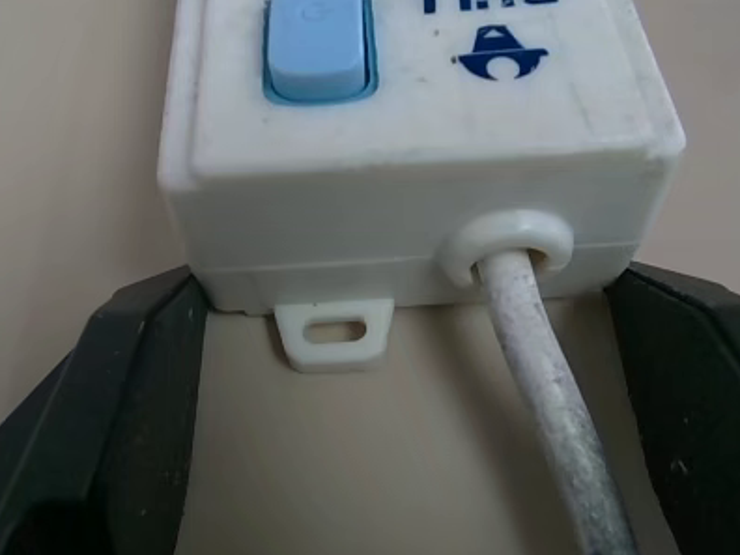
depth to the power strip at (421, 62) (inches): 3.4
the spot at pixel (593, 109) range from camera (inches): 3.2
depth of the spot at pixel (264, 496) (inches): 3.7
